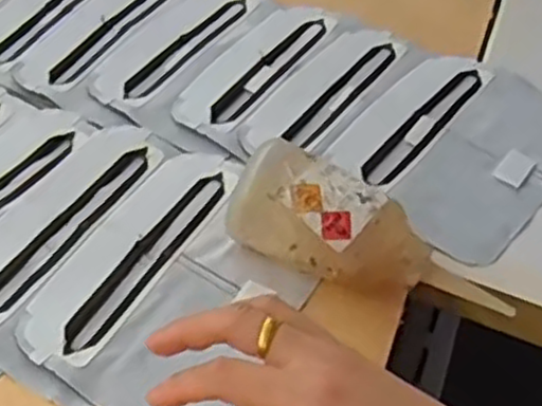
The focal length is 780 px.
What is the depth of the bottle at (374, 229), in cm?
45.8
